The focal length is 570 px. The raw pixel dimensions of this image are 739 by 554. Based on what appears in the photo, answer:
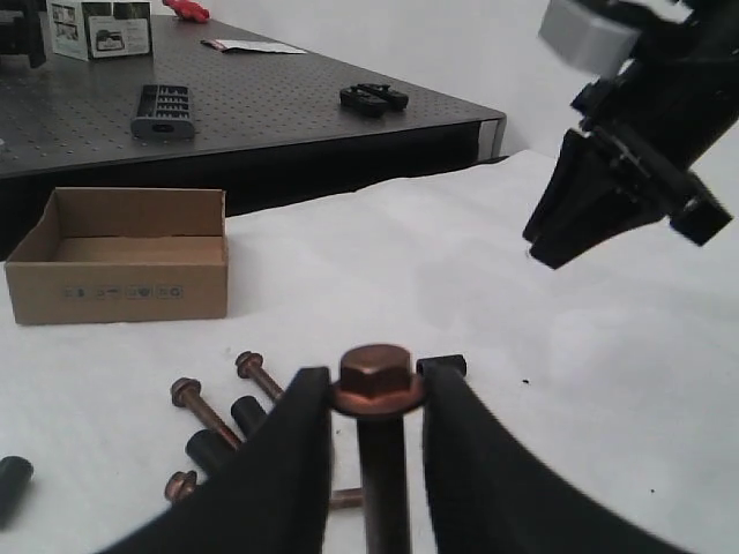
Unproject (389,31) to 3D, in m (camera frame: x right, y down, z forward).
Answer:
(0.039, -0.443, 1.147)

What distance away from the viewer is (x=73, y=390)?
368mm

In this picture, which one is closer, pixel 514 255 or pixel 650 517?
pixel 650 517

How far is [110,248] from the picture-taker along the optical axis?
531 mm

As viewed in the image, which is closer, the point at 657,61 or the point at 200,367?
the point at 657,61

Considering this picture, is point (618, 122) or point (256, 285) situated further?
point (256, 285)

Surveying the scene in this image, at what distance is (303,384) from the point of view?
10.5 centimetres

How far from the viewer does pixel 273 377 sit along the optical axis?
39.6cm

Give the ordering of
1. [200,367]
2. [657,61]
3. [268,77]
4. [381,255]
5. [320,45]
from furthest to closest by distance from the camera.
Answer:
[320,45]
[268,77]
[381,255]
[200,367]
[657,61]

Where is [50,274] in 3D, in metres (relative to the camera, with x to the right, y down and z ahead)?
(-0.227, 0.015, 0.408)

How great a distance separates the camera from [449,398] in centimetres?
9.9

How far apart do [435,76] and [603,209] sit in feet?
2.695

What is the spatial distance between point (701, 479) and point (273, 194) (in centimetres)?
53.1

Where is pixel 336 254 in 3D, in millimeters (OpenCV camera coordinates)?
(-34, 2, 575)

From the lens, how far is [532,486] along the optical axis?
7.4 cm

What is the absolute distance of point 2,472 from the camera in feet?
0.943

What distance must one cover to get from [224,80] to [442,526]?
98.4cm

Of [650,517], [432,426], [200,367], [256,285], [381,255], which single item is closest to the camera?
[432,426]

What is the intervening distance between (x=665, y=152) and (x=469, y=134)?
650 millimetres

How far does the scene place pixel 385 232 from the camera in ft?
2.079

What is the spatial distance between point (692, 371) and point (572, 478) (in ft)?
0.590

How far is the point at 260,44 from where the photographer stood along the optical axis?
1353 mm

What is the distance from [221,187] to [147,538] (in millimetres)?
629
